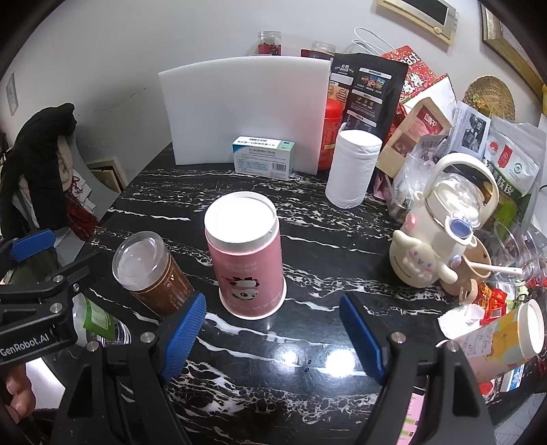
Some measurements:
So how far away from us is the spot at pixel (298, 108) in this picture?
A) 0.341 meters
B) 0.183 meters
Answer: A)
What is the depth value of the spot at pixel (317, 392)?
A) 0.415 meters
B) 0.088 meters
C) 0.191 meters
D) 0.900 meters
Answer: C)
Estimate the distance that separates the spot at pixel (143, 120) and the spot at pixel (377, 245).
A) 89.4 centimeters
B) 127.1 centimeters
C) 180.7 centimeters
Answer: A)
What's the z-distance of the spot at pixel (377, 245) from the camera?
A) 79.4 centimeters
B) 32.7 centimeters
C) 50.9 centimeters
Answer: B)
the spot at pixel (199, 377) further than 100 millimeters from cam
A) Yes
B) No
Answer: A)
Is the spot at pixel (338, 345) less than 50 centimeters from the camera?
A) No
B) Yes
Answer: B)
